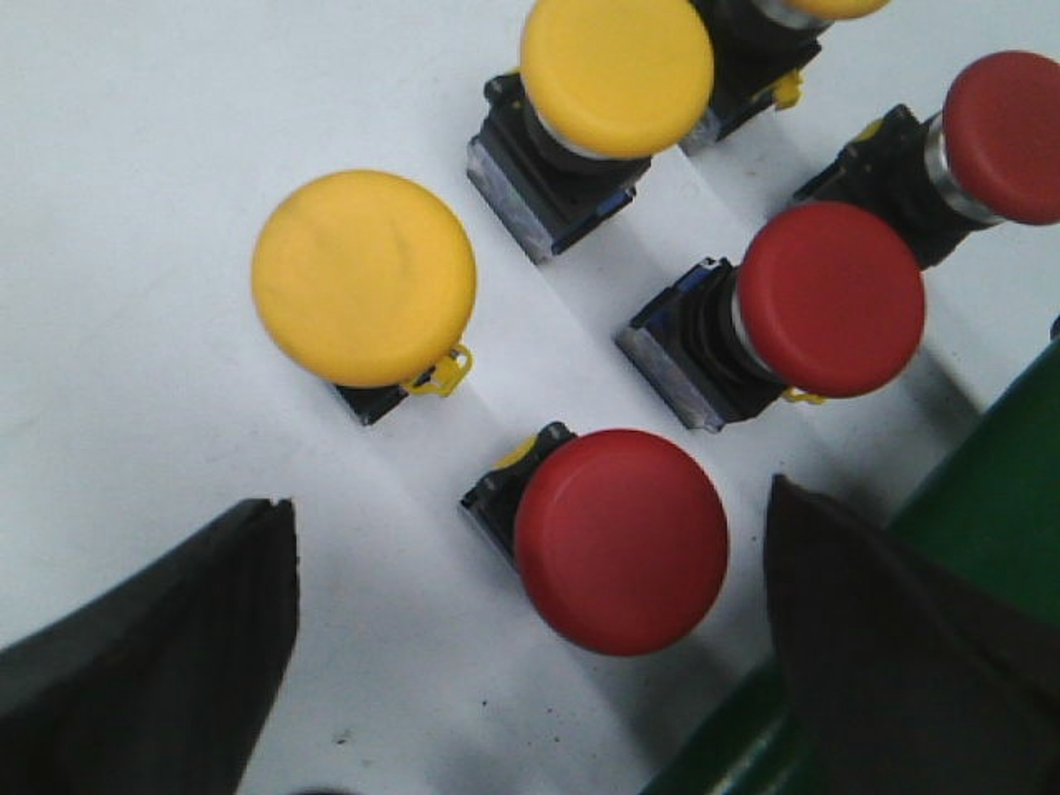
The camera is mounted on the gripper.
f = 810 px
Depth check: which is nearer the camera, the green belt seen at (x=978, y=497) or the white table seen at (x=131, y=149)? The green belt is the nearer one.
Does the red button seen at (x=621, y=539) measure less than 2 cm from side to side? Nope.
